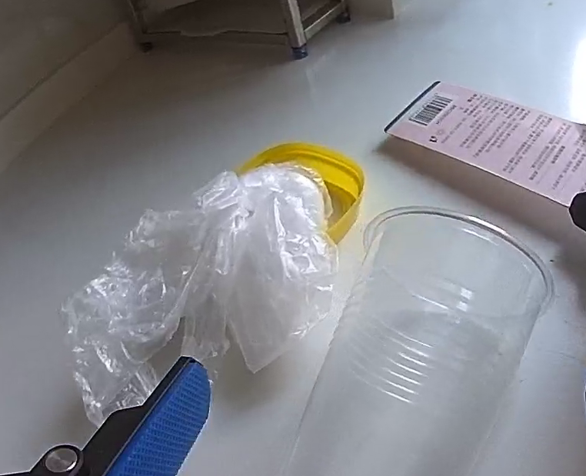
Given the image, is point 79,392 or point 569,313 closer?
point 569,313

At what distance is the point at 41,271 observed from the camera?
0.894ft

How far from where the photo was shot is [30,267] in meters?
0.280

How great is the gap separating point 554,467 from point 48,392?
0.230 m

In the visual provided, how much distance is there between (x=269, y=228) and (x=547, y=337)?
0.383 ft

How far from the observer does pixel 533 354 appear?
0.159m

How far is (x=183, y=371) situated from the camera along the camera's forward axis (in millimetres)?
106

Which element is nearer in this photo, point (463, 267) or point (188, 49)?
point (463, 267)

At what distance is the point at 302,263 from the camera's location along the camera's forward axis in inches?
7.05

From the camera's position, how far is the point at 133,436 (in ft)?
0.274

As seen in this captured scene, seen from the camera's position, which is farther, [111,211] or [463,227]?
[111,211]

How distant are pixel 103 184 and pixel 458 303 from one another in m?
0.250

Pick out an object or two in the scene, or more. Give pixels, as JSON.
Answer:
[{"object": "crumpled clear wrap", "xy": [213, 285]}, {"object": "yellow lid", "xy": [329, 172]}, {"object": "clear cup", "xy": [421, 368]}]

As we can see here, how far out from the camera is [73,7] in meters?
0.396

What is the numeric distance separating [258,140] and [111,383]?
0.604 feet

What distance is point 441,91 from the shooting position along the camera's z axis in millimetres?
265

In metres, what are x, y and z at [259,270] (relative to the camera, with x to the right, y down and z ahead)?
(-0.013, 0.012, 0.175)

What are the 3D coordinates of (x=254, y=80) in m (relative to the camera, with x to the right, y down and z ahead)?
(-0.033, -0.121, 0.353)
